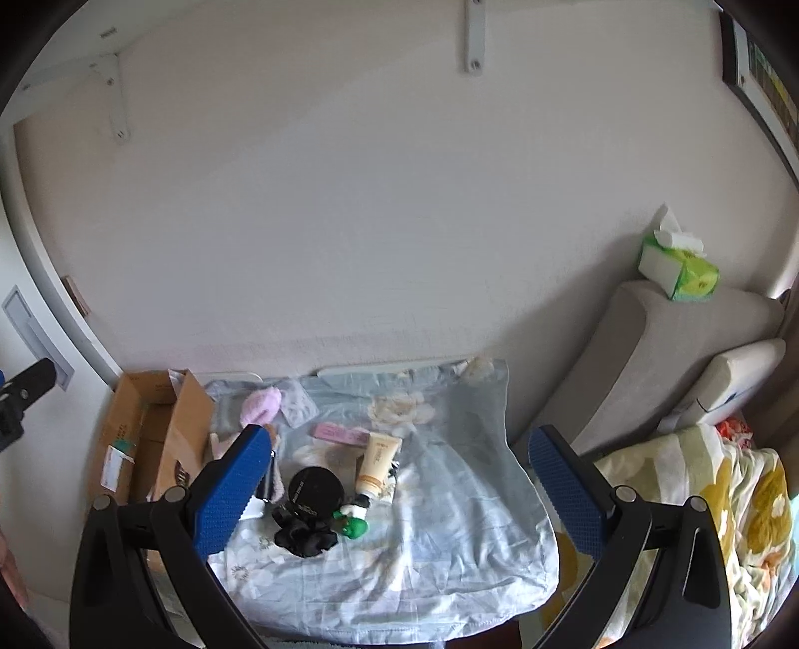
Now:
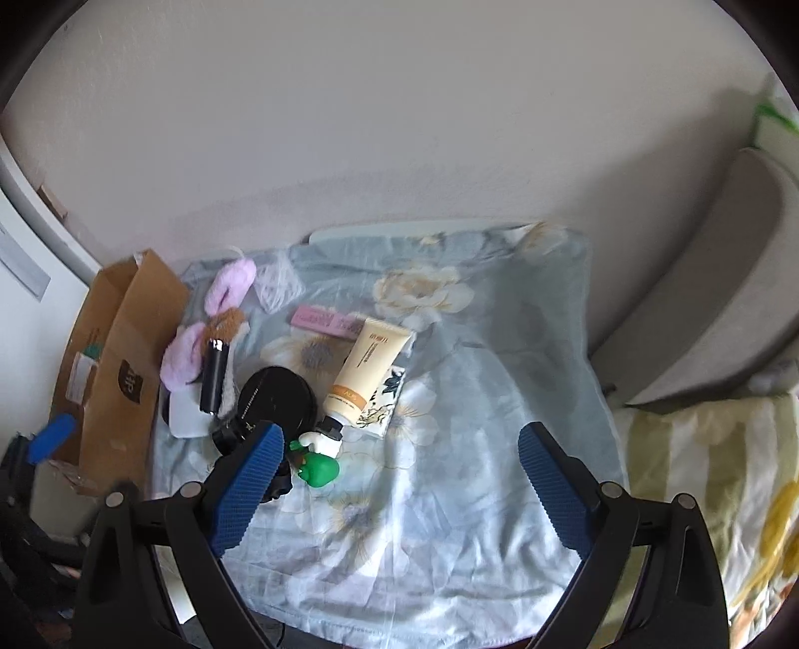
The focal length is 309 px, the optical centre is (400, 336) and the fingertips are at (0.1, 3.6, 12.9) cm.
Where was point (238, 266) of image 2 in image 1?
[271, 394]
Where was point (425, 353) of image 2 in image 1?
[409, 451]
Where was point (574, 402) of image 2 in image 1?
[504, 470]
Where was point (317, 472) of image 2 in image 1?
[356, 529]
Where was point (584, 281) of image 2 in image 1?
[504, 398]
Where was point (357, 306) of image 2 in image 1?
[359, 423]
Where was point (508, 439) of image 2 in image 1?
[467, 495]
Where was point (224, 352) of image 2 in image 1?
[274, 458]
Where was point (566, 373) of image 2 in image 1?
[497, 453]
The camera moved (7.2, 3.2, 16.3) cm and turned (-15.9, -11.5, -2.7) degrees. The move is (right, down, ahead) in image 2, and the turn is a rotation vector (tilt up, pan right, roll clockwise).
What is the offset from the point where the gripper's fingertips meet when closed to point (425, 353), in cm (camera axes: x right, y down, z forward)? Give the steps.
In image 1: (409, 451)
Lens distortion: small
With the camera's turn undone = (409, 451) rotated by (15.9, 11.5, 2.7) degrees = (467, 363)
Parallax in x = 467 - 425 = 42 px
Pixels from centre = 467 - 400 = 67 px
Depth = (focal length * move right - pixels from centre * move ahead) / parallax = (309 * 7.2 - 67 * 16.3) / 42 = (2224.8 - 1092.1) / 42 = 1132.7 / 42 = 27.0 cm
Right of the camera = (x - centre x) * depth / focal length = (425 - 400) * 27.0 / 309 = 2.2 cm
Down from the camera = (y - centre y) * depth / focal length = (353 - 336) * 27.0 / 309 = 1.5 cm
From the fingertips = (right, down, depth) - fingertips = (2.2, 1.5, 27.0) - (0.1, 3.6, 12.9) = (2.1, -2.1, 14.1) cm
Would the fingertips close on that exact spot? no
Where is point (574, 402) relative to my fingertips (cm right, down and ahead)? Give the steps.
In image 1: (504, 470)
Lens distortion: too large to triangulate
Depth ~ 22.5 cm
Right of the camera ~ 14.6 cm
Down from the camera ~ 5.6 cm
From the fingertips = (right, down, depth) - fingertips = (14.6, 5.6, 22.5) - (0.1, 3.6, 12.9) = (14.5, 2.0, 9.6) cm
Would the fingertips close on that exact spot? no
